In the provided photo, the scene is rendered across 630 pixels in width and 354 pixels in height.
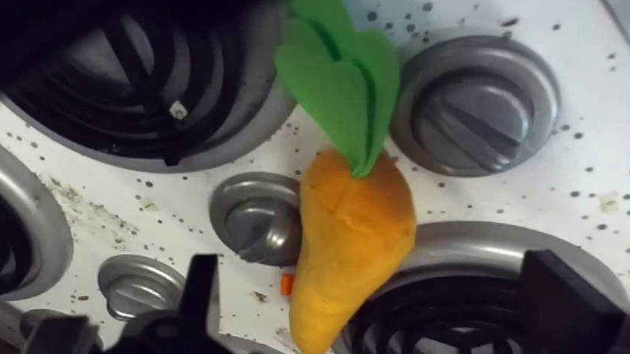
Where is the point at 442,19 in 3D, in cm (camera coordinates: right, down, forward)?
(3.7, -4.6, 16.8)

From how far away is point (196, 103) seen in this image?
193 millimetres

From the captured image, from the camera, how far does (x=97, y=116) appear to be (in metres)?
0.20

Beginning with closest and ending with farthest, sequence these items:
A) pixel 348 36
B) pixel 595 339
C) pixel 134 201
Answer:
pixel 595 339
pixel 348 36
pixel 134 201

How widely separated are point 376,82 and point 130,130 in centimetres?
9.5

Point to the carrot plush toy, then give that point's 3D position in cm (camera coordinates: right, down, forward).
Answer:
[354, 236], at (1.3, 2.0, 18.3)

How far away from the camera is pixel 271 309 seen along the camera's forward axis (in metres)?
0.28

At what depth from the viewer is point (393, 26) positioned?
172 millimetres

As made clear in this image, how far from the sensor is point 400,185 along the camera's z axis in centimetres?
19.3

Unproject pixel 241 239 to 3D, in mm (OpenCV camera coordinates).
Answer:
(-31, 27, 235)

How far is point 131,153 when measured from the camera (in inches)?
8.30

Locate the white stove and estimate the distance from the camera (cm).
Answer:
(601, 199), 19.9 cm

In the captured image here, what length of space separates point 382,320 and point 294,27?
0.414ft

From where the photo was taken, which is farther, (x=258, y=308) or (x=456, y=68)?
(x=258, y=308)

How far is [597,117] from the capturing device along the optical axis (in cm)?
18.0

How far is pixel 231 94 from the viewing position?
0.19 meters

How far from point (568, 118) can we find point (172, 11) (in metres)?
0.13

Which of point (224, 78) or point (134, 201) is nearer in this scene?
point (224, 78)

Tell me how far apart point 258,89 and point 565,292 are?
0.364ft
